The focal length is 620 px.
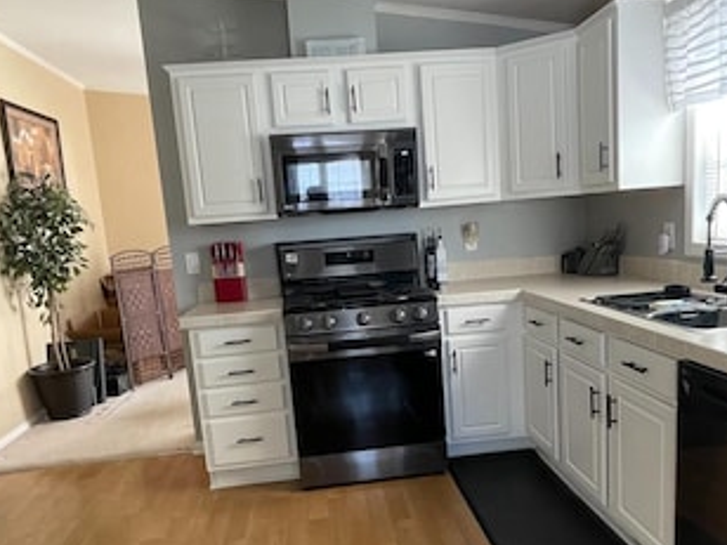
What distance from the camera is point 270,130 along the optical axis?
340 cm

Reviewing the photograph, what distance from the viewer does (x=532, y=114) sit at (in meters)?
3.41

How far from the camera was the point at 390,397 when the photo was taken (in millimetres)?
3102

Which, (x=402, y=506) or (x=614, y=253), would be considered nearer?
(x=402, y=506)

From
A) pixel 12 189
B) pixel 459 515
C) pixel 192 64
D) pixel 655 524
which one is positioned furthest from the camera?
pixel 12 189

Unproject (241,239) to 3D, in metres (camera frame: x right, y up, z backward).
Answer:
(-0.71, 0.17, -3.70)

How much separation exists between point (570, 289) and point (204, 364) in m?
1.90

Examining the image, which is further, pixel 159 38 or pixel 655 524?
pixel 159 38

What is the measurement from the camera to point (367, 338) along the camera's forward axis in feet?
10.0

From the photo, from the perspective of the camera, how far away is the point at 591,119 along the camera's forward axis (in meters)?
3.14

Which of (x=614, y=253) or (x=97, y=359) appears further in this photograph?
(x=97, y=359)

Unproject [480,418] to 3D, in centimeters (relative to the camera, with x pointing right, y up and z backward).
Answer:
(64, -80, -326)

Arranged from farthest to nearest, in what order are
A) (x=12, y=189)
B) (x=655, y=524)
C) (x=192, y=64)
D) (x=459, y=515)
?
(x=12, y=189), (x=192, y=64), (x=459, y=515), (x=655, y=524)

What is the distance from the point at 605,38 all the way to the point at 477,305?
4.57 feet

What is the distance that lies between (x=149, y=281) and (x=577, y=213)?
3692 mm

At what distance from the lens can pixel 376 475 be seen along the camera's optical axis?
3.13m

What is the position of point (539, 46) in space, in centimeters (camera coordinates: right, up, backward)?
(93, 117, -336)

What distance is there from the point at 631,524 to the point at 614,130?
1.77m

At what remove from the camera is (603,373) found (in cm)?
233

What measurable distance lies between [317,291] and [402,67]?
4.22ft

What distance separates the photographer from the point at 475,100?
348 cm

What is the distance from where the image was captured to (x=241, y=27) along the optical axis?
146 inches

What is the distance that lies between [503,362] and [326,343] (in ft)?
3.18
